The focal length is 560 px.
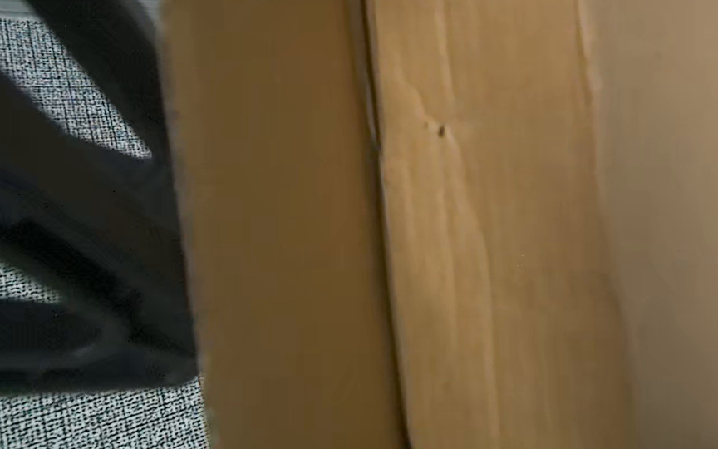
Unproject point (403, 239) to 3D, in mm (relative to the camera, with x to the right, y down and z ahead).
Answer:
(8, 2, 88)

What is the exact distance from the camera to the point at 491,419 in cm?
8.2

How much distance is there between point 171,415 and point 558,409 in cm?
52.8

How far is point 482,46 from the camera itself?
0.074 m

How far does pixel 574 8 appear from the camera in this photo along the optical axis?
2.53 inches

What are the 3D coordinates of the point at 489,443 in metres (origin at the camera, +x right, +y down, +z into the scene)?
(0.020, 0.030, 0.083)

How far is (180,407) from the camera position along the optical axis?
0.560 m

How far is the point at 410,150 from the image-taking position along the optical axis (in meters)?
0.085

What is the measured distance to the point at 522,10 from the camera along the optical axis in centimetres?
6.9

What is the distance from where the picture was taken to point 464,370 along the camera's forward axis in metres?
0.084

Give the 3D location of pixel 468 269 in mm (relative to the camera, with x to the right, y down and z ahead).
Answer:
(16, 6, 81)

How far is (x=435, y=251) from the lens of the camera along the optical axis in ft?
0.279

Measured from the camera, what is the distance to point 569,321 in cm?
7.1

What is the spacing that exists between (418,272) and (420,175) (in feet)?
0.046
